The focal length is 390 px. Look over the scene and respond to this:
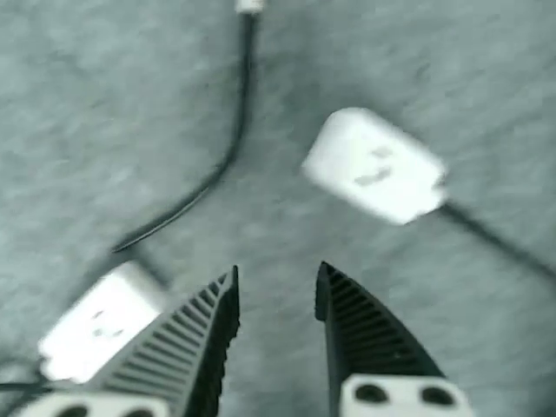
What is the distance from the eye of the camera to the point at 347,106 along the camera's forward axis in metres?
0.17

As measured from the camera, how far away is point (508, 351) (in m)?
0.19

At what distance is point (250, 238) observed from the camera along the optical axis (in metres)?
0.18

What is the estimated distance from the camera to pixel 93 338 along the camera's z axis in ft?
0.56

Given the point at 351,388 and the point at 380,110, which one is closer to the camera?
the point at 351,388

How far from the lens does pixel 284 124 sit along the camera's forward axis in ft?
0.57

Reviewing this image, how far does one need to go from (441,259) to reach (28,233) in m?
0.19

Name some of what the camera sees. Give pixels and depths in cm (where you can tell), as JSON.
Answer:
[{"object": "grey bench", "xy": [104, 104], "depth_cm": 17.4}, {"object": "thin black cord", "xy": [234, 151]}]

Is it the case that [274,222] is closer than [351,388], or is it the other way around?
[351,388]

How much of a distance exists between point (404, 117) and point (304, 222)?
0.06 metres

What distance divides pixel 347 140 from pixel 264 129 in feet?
0.13

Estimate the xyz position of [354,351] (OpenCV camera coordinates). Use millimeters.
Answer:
(17, 31, 86)

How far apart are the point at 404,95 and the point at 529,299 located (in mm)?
113

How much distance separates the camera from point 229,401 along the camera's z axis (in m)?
0.20

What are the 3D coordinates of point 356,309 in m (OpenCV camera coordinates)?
(0.021, 0.026, 0.100)

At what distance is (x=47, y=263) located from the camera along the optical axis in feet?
0.61

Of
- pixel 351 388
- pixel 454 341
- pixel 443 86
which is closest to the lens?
pixel 351 388

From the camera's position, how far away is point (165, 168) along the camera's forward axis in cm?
17.8
